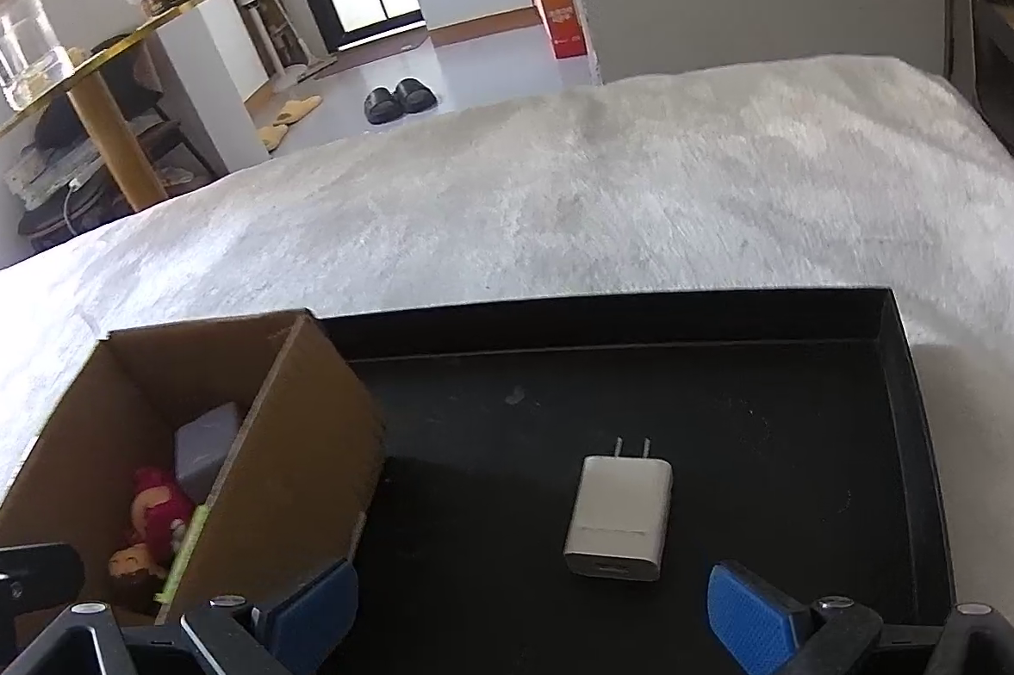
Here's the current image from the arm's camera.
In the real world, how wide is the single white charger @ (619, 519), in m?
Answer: 0.037
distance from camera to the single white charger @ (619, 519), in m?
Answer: 0.242
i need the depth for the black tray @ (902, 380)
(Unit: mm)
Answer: 244
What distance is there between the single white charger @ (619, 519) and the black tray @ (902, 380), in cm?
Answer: 13.7
